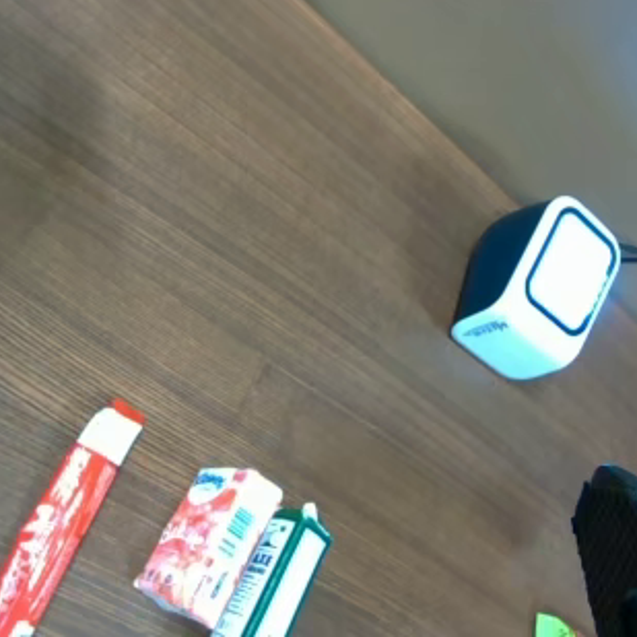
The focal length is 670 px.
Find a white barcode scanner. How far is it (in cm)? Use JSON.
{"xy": [543, 264], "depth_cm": 49.1}
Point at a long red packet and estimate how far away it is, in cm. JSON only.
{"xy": [62, 516], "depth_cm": 33.2}
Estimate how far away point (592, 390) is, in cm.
60.7
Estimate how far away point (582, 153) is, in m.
0.553
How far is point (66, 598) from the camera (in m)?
0.331
